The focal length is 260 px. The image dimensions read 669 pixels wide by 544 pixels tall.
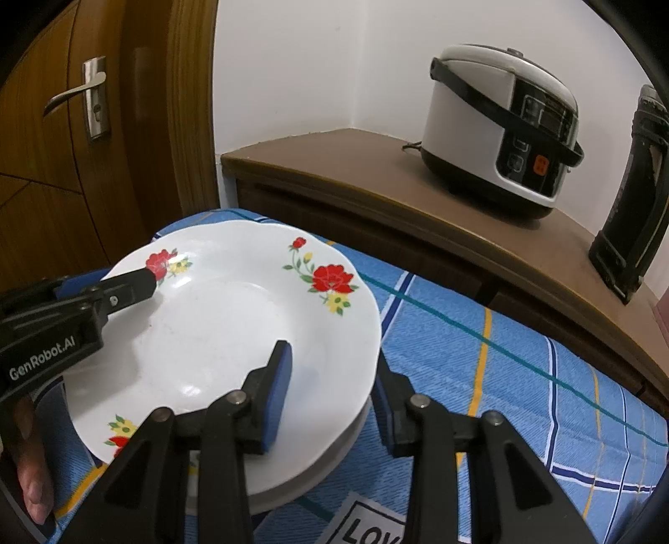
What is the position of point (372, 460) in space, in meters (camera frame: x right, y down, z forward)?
(0.024, 0.089, 0.107)

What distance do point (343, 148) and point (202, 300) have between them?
1.096 ft

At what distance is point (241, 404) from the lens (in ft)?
0.238

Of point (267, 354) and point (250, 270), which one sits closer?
point (267, 354)

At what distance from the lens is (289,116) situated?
1.234 feet

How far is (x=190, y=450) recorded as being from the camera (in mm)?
63

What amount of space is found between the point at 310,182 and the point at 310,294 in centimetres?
16.4

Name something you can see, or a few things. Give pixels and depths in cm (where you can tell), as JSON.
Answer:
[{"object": "white rice cooker", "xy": [502, 126], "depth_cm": 17.0}, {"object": "wooden counter", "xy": [376, 176], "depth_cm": 27.5}, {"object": "black flask", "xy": [636, 188]}, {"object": "blue checked cloth", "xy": [481, 377], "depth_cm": 14.4}]

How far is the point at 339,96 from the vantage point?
455 mm

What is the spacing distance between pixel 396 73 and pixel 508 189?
1.450 feet

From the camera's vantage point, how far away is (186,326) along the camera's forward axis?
0.139 m

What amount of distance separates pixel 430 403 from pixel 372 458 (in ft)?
0.201

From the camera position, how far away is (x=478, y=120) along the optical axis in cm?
18.6

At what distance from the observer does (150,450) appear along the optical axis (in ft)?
0.169

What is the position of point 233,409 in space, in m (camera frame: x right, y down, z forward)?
(-0.029, 0.039, 0.070)

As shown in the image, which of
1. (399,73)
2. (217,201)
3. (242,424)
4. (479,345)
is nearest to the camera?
(242,424)

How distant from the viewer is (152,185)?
0.992 feet

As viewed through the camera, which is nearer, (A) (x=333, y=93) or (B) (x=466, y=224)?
(B) (x=466, y=224)
